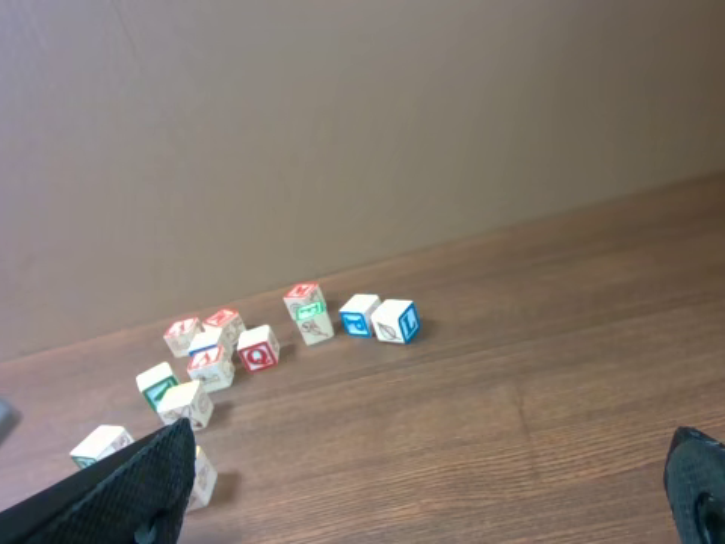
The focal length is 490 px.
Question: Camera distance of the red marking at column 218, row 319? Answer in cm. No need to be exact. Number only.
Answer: 53

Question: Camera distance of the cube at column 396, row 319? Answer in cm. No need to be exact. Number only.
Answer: 45

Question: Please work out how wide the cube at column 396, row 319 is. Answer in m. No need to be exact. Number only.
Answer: 0.04

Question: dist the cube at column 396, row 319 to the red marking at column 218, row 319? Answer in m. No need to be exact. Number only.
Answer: 0.21

